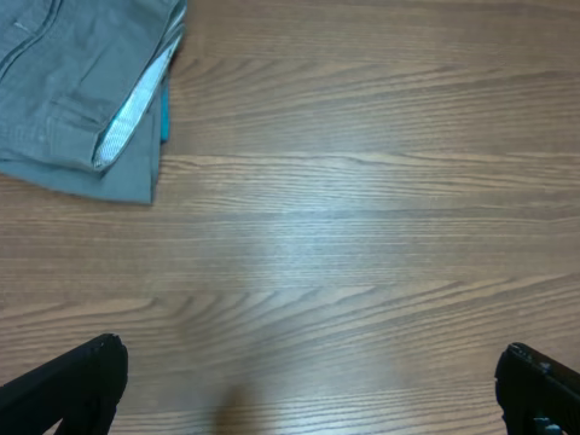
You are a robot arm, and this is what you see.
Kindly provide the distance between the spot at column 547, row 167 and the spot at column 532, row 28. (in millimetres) 203
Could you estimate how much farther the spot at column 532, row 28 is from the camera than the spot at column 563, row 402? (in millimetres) 463
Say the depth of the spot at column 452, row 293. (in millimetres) 469
